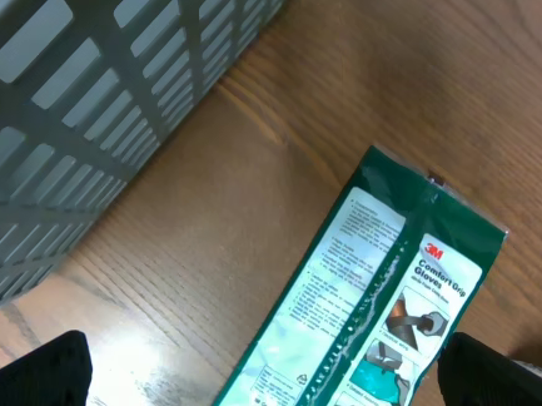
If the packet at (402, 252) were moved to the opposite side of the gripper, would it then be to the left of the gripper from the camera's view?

Yes.

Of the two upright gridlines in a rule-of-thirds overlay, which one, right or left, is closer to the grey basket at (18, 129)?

Left.

